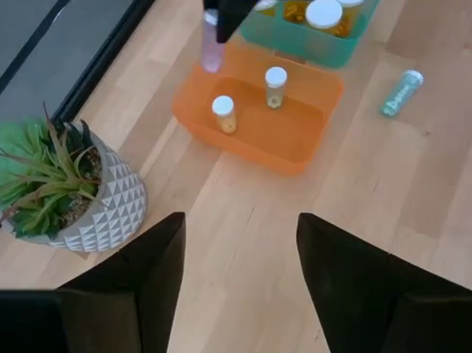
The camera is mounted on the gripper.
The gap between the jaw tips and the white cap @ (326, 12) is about 413 millimetres.
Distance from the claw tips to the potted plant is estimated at 243 millimetres.
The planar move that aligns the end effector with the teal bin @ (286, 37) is 95 millimetres right and 85 millimetres up.
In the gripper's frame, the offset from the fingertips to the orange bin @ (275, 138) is 78 millimetres right, 47 millimetres down and 341 millimetres forward.
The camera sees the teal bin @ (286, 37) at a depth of 454 millimetres.
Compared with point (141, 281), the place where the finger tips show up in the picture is higher.
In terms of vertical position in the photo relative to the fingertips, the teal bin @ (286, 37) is further up.
